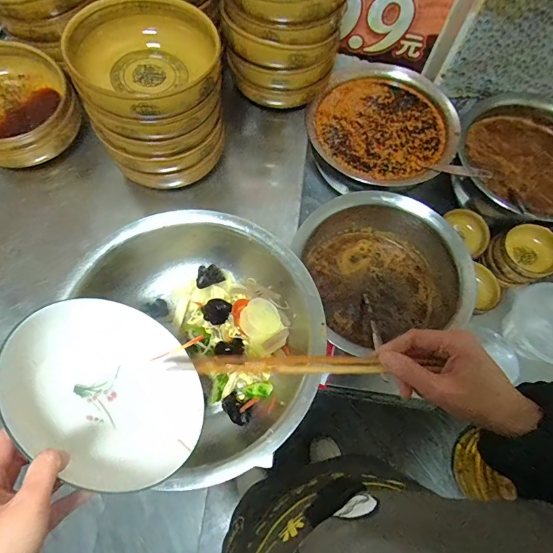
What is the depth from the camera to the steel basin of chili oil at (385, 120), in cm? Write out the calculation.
Edge pixels: (306, 127), (461, 127)
Physical size across the view ≈ 31.2 cm
Apparent size = 461 - 306 = 155 px
Focal length ≈ 390 px
Depth = focal length * physical size / apparent size = 390 * 31.2 / 155 = 78.5 cm
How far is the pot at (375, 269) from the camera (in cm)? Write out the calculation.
Edge pixels: (318, 292), (468, 249)
Physical size across the view ≈ 27.5 cm
Apparent size = sqrt((468 - 318)^2 + (292 - 249)^2) = 156 px
Depth = focal length * physical size / apparent size = 390 * 27.5 / 156 = 68.8 cm
